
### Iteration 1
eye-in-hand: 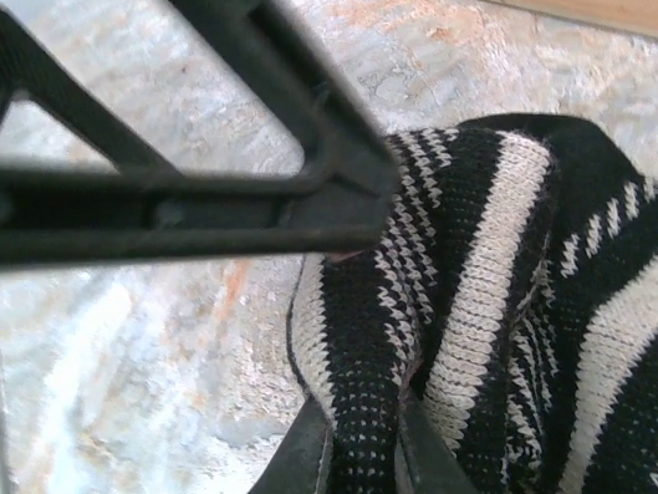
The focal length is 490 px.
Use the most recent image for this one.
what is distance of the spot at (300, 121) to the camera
About 6.2 centimeters.

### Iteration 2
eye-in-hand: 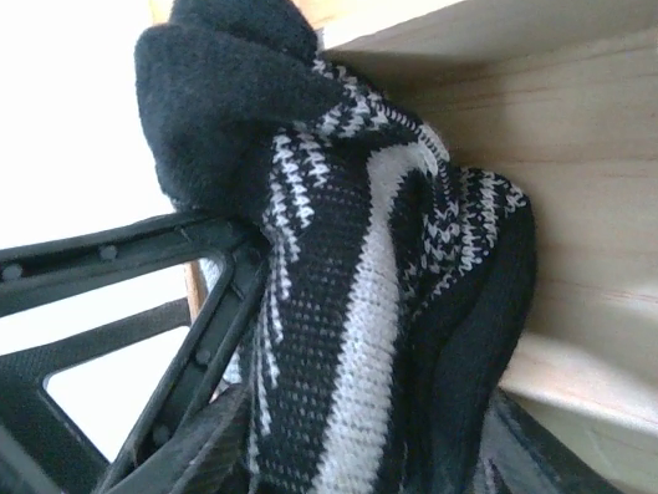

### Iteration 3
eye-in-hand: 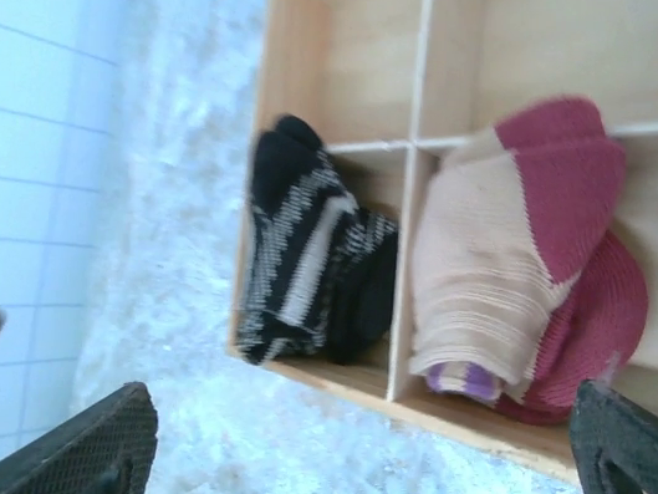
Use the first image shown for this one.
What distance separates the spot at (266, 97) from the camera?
About 6.2 centimeters.
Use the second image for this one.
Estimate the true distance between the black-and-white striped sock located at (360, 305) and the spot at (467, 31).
About 4.7 centimeters.
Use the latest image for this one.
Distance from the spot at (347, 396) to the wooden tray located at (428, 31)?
About 16.2 centimeters.
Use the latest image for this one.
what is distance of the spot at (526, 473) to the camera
About 20.9 centimeters.
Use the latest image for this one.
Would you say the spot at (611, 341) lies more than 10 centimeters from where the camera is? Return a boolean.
True
